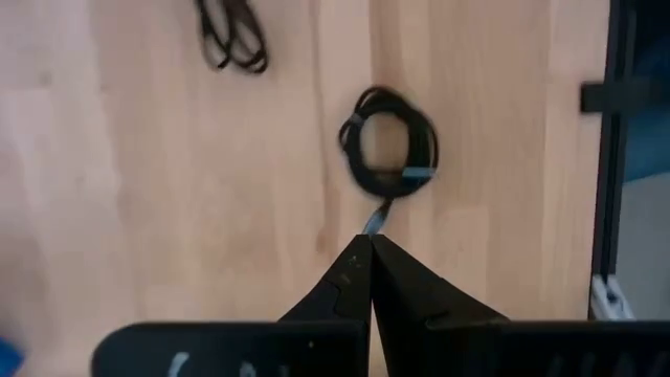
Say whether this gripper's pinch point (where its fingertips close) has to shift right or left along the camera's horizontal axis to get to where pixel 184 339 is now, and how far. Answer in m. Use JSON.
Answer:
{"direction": "left", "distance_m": 0.026}

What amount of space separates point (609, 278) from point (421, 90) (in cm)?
23.4

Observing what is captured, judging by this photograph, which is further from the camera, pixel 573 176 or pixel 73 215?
pixel 73 215

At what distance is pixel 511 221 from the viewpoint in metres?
0.292

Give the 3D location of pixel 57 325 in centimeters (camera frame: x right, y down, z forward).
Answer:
(-28.0, 13.3, 33.5)

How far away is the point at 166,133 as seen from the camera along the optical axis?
0.294m

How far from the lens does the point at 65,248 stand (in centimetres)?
31.9

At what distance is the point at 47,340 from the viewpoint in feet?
1.110

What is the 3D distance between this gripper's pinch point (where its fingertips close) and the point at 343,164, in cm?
18.5

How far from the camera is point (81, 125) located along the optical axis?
0.297m

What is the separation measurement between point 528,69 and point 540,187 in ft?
0.321

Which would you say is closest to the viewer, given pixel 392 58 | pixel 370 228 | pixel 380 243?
pixel 380 243

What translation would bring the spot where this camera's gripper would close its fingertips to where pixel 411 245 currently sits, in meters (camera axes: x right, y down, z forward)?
(0.056, 0.029, 0.191)

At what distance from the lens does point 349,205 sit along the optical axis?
0.974 ft

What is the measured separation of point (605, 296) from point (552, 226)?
3.00 inches

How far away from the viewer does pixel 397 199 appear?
293 millimetres

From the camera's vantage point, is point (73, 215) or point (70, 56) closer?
point (70, 56)

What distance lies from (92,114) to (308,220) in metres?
0.211

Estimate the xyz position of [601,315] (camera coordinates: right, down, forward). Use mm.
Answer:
(229, 108, 291)

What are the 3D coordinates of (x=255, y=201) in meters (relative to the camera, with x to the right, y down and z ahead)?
(-0.072, 0.009, 0.301)

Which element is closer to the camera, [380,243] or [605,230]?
[380,243]

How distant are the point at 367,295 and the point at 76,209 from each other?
34.9cm

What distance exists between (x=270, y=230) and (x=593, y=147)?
0.926 feet

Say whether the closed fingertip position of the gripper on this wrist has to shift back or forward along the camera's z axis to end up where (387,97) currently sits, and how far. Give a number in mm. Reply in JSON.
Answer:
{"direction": "forward", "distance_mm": 163}

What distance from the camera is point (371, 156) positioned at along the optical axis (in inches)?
11.32

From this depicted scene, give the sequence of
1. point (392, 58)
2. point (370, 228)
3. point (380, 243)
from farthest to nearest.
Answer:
point (370, 228) > point (392, 58) > point (380, 243)

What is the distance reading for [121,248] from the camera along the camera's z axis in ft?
1.037
